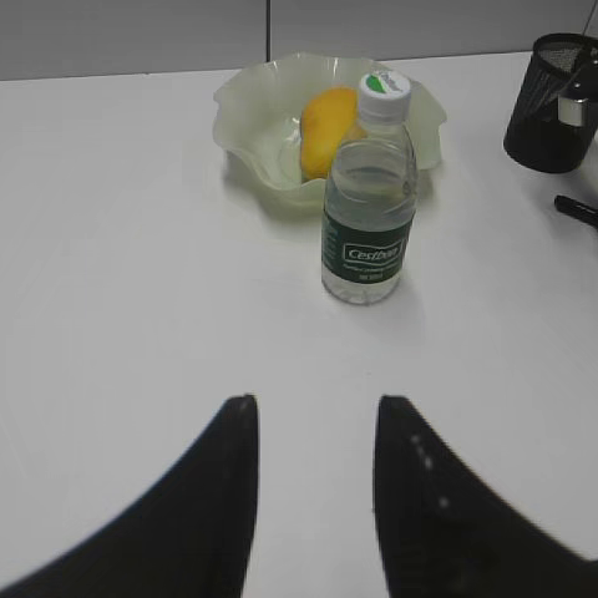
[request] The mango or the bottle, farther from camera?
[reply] The mango.
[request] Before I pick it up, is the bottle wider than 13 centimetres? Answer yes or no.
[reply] No.
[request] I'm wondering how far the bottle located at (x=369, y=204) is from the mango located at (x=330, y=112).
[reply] 18.0 centimetres.
